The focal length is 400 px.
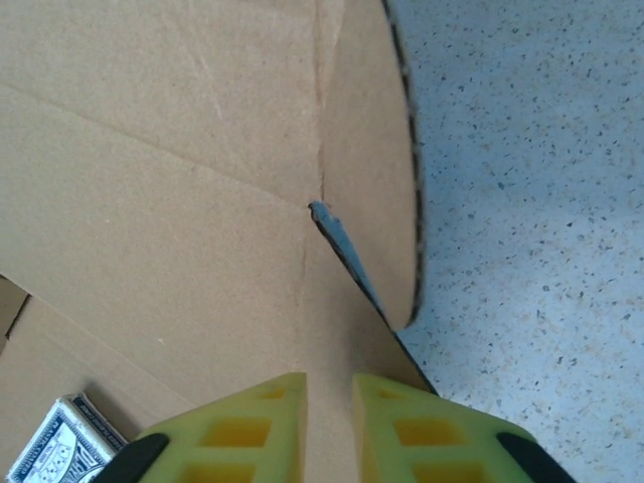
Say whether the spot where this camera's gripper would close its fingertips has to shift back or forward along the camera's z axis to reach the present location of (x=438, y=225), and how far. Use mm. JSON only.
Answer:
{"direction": "forward", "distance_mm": 154}

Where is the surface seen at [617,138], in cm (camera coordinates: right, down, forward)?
(17.3, -6.3, 22.9)

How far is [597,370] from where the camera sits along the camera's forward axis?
0.680 feet

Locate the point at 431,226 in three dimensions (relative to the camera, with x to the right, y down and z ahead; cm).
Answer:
(6.8, -1.2, 24.8)

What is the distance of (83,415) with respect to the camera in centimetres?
26.8

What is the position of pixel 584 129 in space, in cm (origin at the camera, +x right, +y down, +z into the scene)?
(15.8, -7.0, 23.6)

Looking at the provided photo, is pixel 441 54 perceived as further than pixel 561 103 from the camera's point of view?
Yes

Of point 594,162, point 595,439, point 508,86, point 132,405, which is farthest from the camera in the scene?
point 132,405

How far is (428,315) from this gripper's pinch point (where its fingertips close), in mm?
157

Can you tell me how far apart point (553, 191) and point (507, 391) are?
12.0cm

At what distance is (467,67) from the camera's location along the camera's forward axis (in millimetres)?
265

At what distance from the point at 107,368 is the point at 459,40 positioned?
0.343m

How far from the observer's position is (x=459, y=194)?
0.812 feet

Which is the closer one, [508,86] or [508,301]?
[508,301]

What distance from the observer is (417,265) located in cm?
24.6

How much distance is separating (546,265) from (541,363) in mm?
55

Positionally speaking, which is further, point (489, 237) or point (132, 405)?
point (132, 405)

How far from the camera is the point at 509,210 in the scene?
237 mm

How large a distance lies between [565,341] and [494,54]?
18.7cm

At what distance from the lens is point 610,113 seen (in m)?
0.234

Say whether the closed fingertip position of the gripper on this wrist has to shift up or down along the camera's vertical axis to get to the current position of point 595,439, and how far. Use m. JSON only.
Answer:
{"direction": "down", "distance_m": 0.065}

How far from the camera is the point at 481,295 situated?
23.1 centimetres

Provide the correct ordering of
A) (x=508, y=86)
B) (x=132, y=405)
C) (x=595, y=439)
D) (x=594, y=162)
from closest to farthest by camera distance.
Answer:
(x=595, y=439)
(x=594, y=162)
(x=508, y=86)
(x=132, y=405)

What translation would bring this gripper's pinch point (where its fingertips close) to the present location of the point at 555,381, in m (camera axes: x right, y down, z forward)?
(0.124, 0.039, 0.118)

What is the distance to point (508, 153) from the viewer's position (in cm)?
24.5

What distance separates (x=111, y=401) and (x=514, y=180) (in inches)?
12.26

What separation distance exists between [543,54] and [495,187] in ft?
0.314
